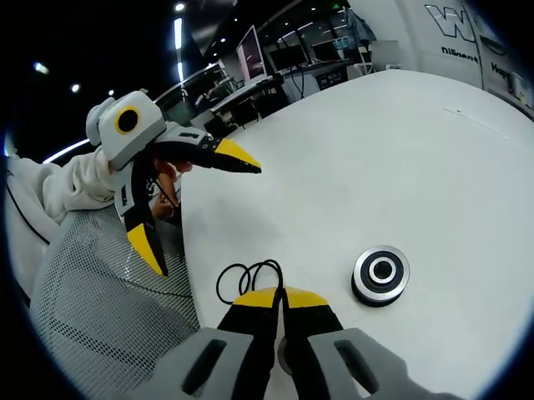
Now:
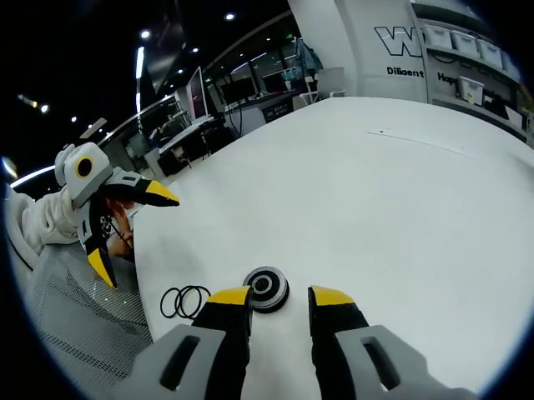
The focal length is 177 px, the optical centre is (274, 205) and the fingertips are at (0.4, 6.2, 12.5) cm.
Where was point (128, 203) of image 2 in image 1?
[183, 166]
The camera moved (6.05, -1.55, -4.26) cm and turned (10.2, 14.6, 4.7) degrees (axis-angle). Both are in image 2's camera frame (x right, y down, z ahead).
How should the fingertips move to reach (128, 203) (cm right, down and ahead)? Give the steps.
Match in image 1: (183, 166)
Lens distortion: too large to triangulate
Depth by eye ≈ 19.4 cm
Right of the camera ≈ -21.3 cm
Down from the camera ≈ -0.2 cm
Offset = (right, down, depth) − fingertips = (-21.3, -0.2, 19.4) − (0.4, 6.2, 12.5) = (-21.7, -6.4, 6.9) cm
If I closed now, would that point be between the fingertips? no
